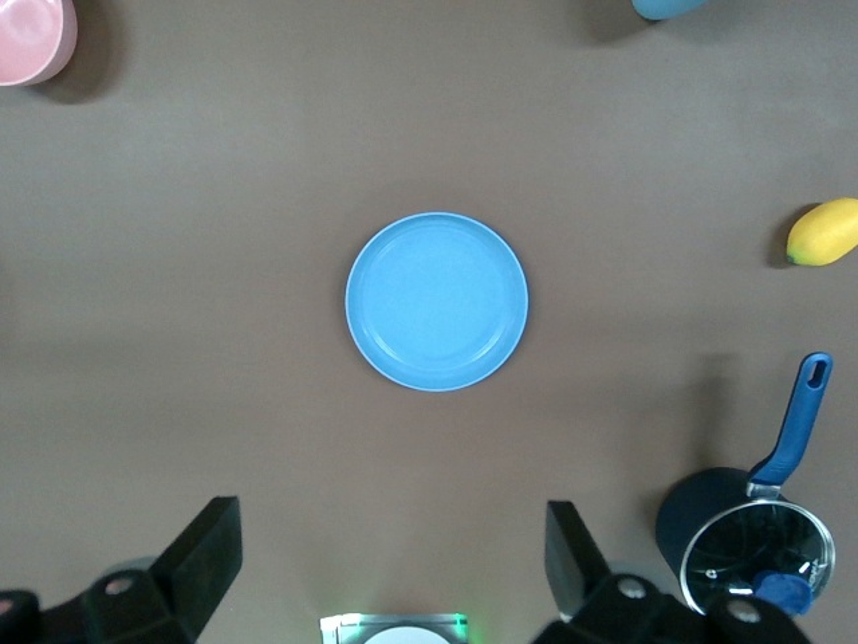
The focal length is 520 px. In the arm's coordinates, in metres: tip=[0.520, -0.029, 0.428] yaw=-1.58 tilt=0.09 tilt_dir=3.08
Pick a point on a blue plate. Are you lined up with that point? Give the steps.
Blue plate: pixel (436, 291)
Where the gripper would land: (420, 298)
Offset right in the image ≈ 0.018 m
Offset up in the image ≈ 0.007 m
Image right, in the arm's axes = (cos(yaw), sin(yaw)) = (cos(-1.58), sin(-1.58)) = (-0.009, -1.000)
Image up, in the arm's axes = (-sin(yaw), cos(yaw)) = (1.000, -0.009)
Move = offset right × image right + offset up × image up = 0.018 × (-0.009, -1.000) + 0.007 × (1.000, -0.009) = (0.007, -0.018) m
New position = tip + move = (0.520, -0.029) + (0.007, -0.018) = (0.527, -0.047) m
Length of the move = √(0.007² + (-0.018)²) = 0.019 m
Lined up (within 0.02 m)? 0.019 < 0.02, so yes
